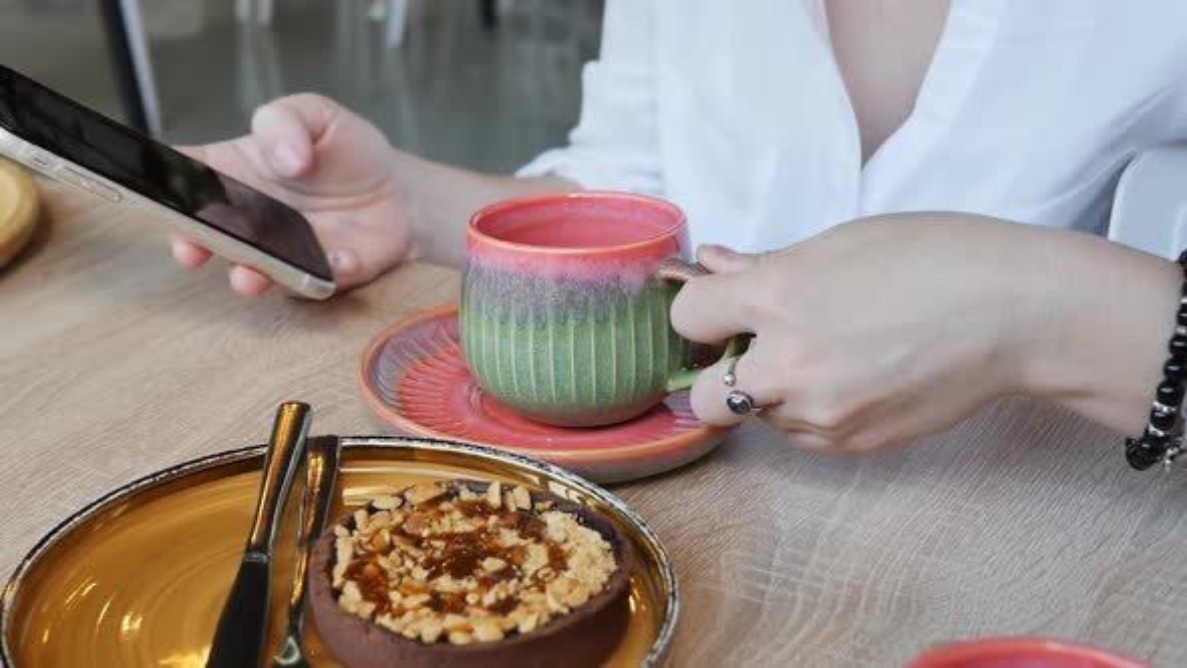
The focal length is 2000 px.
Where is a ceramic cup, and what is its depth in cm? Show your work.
Pixel: (576, 304)
Edges: (570, 194), (582, 425)
Span in pixels = √((582 − 570)² + (425 − 194)²) = 231 px
True span ≈ 8.4 cm
Depth = focal length × true span ÷ span in pixels = 2000 × 8.4 ÷ 231 = 72.7 cm
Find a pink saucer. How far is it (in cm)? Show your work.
Pixel: (463, 413)
Edges: (363, 365), (705, 453)
Span in pixels = √((705 − 363)² + (453 − 365)²) = 353 px
True span ≈ 13.5 cm
Depth = focal length × true span ÷ span in pixels = 2000 × 13.5 ÷ 353 = 76.5 cm
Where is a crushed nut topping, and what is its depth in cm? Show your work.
Pixel: (465, 562)
Edges: (332, 566), (614, 562)
Span in pixels = √((614 − 332)² + (566 − 562)²) = 282 px
True span ≈ 8.8 cm
Depth = focal length × true span ÷ span in pixels = 2000 × 8.8 ÷ 282 = 62.4 cm
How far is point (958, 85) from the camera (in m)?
0.914
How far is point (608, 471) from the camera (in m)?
0.716
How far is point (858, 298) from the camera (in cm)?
70.3
